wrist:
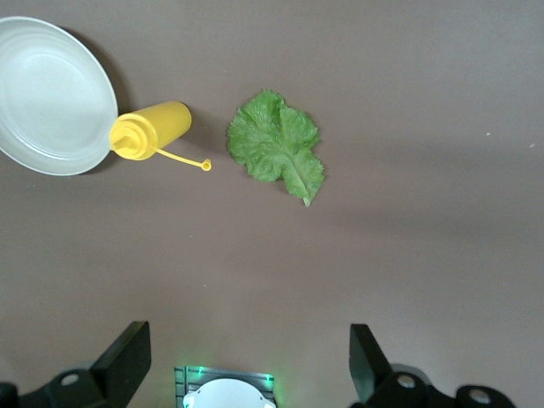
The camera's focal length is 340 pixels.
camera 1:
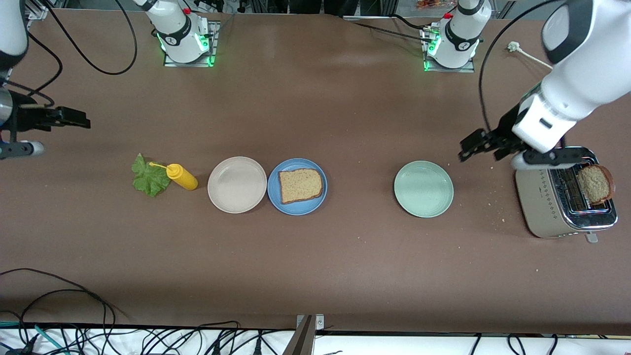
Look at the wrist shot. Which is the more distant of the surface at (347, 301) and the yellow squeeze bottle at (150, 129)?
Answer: The farther one is the surface at (347, 301).
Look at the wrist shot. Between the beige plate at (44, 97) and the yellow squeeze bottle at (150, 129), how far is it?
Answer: Approximately 23.9 cm.
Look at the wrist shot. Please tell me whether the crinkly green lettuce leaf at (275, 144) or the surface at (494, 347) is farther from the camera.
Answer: The surface at (494, 347) is deeper.
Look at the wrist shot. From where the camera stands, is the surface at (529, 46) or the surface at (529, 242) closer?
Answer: Going with the surface at (529, 46).
